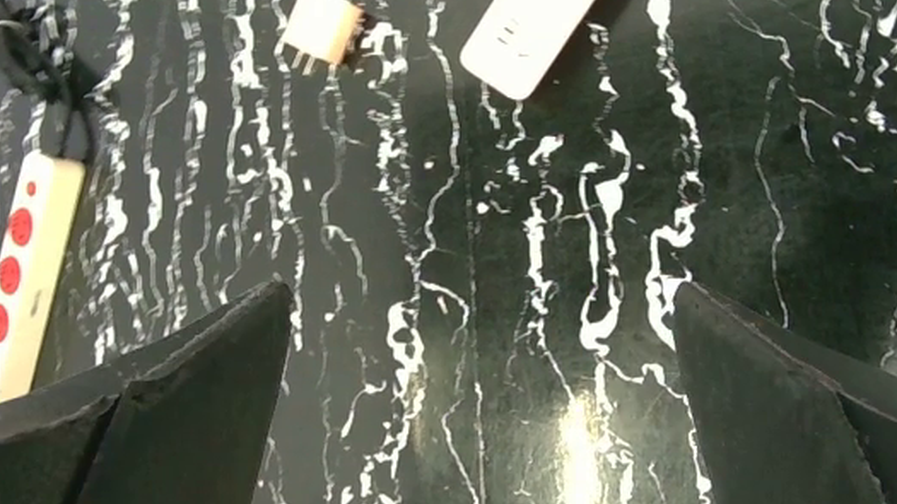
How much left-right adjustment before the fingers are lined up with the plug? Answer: Left: 10.7 cm
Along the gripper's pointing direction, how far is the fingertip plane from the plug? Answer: Around 30.4 cm
